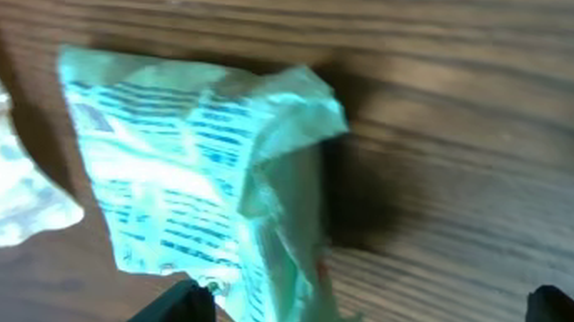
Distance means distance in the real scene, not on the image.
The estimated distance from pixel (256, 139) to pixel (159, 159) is 3.5 cm.
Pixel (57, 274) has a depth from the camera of 30.2 cm.
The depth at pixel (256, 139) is 12.7 cm.
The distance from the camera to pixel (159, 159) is 14.9 cm.
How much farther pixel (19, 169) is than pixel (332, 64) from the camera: 10.3 cm.
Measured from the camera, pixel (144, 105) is 14.7 cm away.
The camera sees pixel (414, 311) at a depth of 15.3 cm.
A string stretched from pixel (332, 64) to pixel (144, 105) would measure 5.0 cm.
